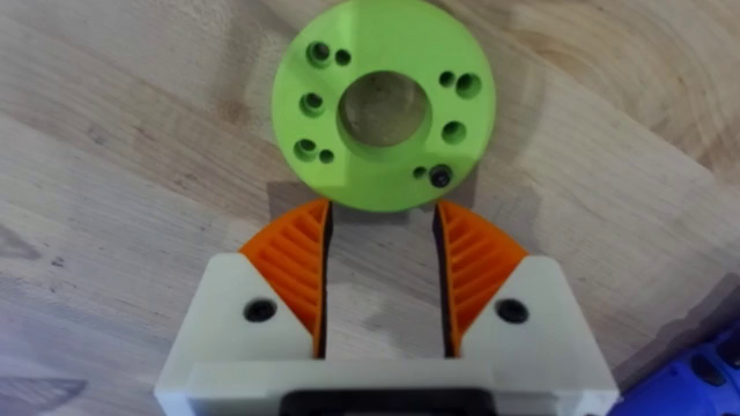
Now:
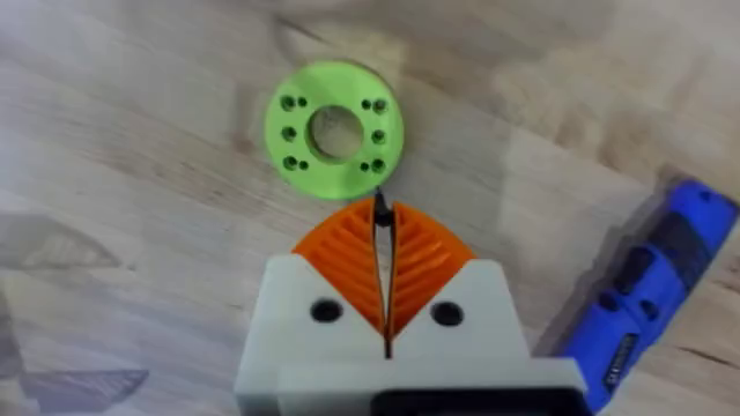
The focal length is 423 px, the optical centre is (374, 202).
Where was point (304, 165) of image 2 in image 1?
[327, 156]
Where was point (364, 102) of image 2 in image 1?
[445, 75]
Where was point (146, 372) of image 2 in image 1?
[84, 382]
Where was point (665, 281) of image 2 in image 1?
out of view
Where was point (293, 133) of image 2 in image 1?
[318, 104]
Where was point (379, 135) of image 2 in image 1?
[455, 130]
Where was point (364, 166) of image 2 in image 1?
[420, 172]
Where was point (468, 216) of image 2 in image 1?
[547, 244]
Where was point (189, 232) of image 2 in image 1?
[144, 226]
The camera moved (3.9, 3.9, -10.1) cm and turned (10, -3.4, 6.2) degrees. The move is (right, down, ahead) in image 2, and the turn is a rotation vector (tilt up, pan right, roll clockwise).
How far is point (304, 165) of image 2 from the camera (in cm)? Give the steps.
In image 1: (327, 156)
Lens distortion: small
Corrected for the turn = (327, 156) rotated by (-10, 3.4, -6.2) degrees = (352, 234)
Shift in y = 234 - 165 = 69 px
Pixels from centre = 234 - 202 = 32 px
Depth = (focal length * move down - pixels from centre * move ahead) / shift = (423 * 3.9 - 32 * (-10.1)) / 69 = (1649.7 - (-323.2)) / 69 = 1972.9 / 69 = 28.6 cm
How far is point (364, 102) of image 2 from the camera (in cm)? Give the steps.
In image 1: (445, 75)
Lens distortion: small
Corrected for the turn = (445, 75) rotated by (-10, 3.4, -6.2) degrees = (458, 143)
Shift in x = 458 - 364 = 94 px
Pixels from centre = 458 - 374 = 84 px
Depth = (focal length * move right - pixels from centre * move ahead) / shift = (423 * 3.9 - 84 * (-10.1)) / 94 = (1649.7 - (-848.4)) / 94 = 2498.1 / 94 = 26.6 cm
